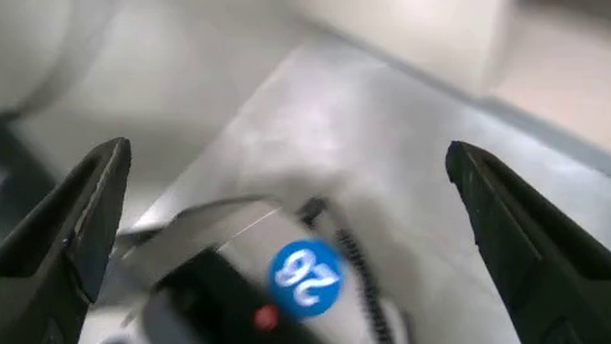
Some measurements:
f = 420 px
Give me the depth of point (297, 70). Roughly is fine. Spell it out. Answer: Ninety-five centimetres
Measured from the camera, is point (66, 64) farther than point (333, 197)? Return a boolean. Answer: False
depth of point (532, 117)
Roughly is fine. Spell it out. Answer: Sixty-three centimetres
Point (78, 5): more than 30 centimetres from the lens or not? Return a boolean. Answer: True
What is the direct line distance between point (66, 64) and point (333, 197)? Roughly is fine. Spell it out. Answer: Fifty-two centimetres
